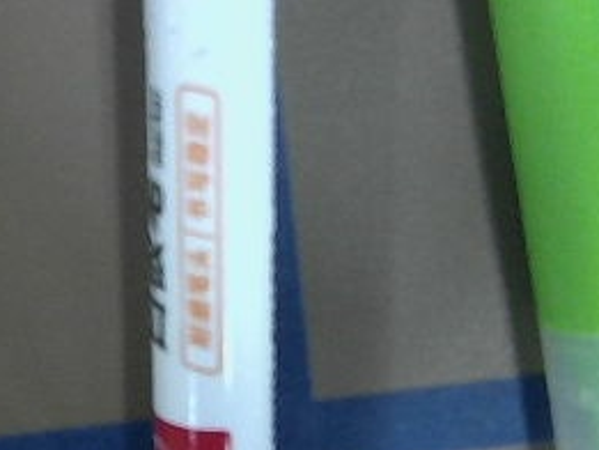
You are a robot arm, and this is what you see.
Distance of the surface at x=244, y=432 from the lens, in inches? -> 5.0 inches
Measure the straight-line distance from the surface at x=535, y=194 to the surface at x=558, y=74. (in inches) -> 0.6 inches
In this picture, how far from the camera is the surface at x=558, y=74, in inches? -> 5.2 inches
The surface at x=180, y=290 or the surface at x=437, y=157, which one's closer? -> the surface at x=180, y=290
Depth reading at the surface at x=480, y=35, in inches? -> 5.6 inches
Is the surface at x=230, y=327 more distant from the camera than 10 inches? (yes/no) -> no
